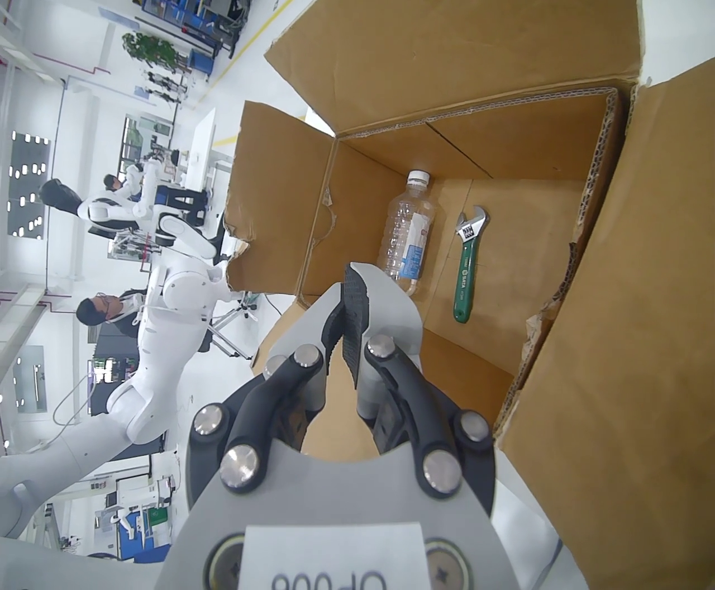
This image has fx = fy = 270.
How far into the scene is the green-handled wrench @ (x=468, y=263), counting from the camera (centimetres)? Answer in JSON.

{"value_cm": 35.5}

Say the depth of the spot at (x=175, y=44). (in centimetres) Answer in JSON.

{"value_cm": 513.7}

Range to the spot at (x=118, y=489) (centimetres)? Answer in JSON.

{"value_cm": 471.1}

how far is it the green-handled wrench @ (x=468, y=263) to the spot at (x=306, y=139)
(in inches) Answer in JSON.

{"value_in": 10.5}

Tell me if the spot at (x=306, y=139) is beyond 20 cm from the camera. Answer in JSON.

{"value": true}

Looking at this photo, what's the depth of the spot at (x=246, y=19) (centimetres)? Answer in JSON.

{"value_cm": 391.7}

